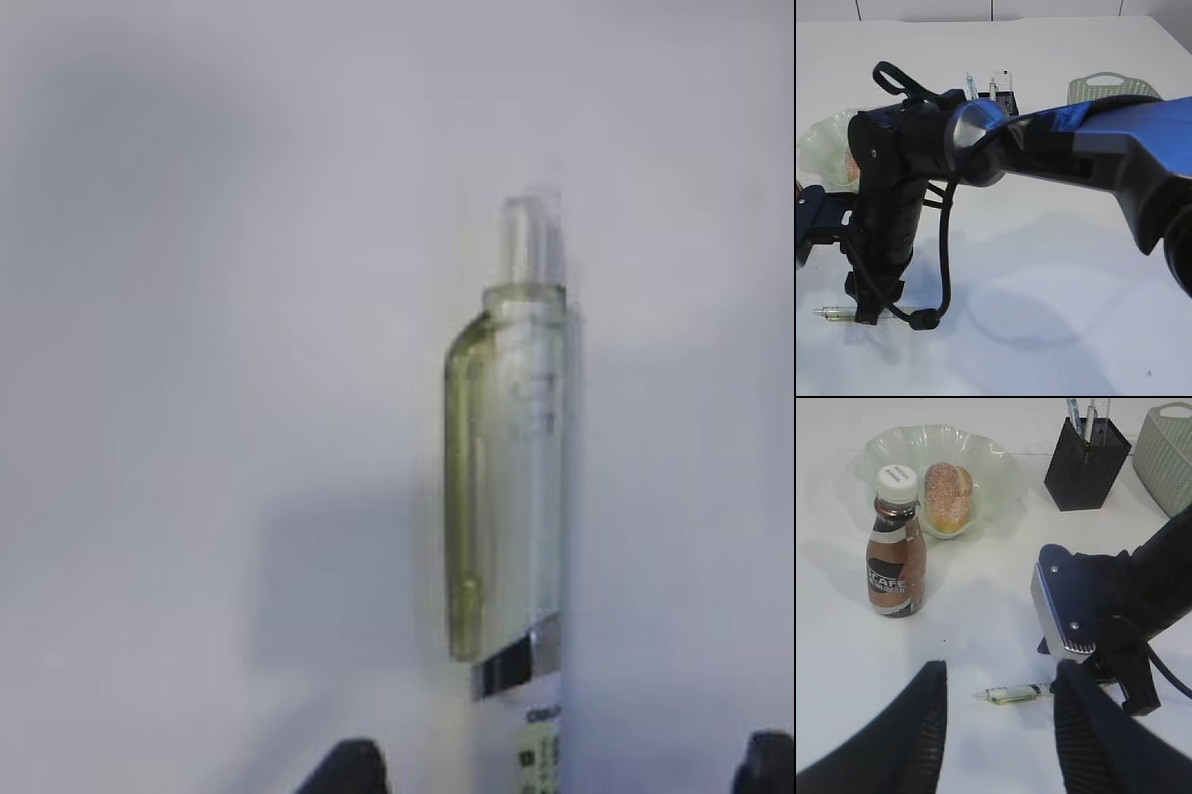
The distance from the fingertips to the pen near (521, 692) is 0.03 metres.
